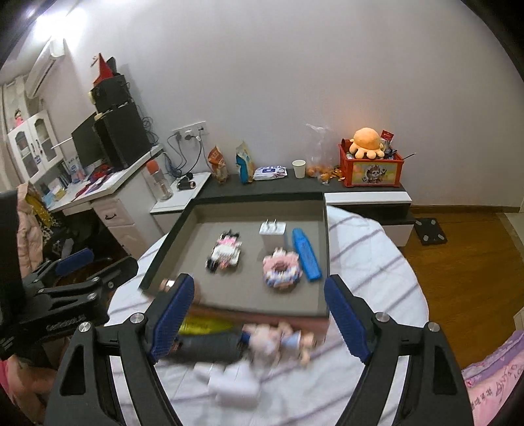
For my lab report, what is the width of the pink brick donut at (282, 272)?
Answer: Probably around 5.6cm.
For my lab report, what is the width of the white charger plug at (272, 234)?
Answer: Probably around 3.8cm.
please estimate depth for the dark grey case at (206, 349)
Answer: Close to 21.5cm.
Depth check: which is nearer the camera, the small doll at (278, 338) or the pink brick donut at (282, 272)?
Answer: The small doll is closest.
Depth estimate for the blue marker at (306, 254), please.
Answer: 31.1cm, roughly.
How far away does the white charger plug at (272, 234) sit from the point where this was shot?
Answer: It's roughly 31.3cm from the lens.
